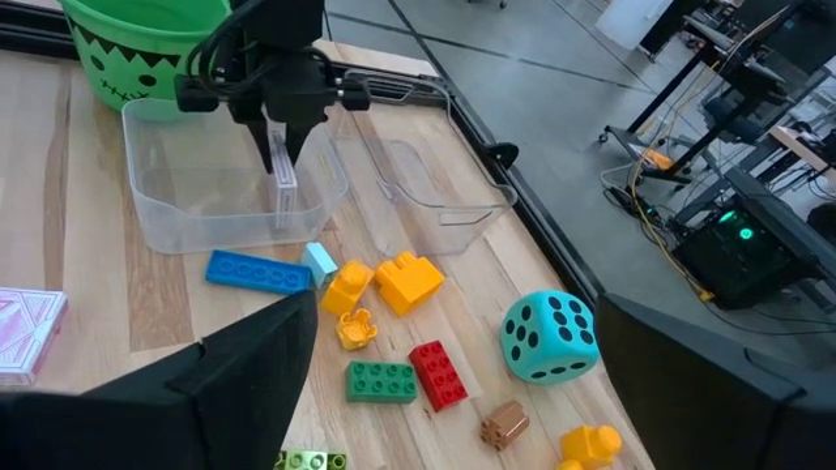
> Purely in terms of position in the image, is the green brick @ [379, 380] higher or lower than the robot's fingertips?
lower
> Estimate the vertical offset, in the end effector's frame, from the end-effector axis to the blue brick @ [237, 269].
4.7 inches down
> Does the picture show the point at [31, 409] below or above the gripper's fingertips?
below
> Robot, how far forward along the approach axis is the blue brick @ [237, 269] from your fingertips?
11.1 inches
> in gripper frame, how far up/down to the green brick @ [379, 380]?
8.2 inches down
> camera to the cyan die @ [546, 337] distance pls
17.5 inches
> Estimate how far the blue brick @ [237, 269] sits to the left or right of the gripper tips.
7.4 inches to the left
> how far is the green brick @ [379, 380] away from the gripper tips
12.2 inches
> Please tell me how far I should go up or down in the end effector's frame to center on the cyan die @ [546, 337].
7.9 inches down
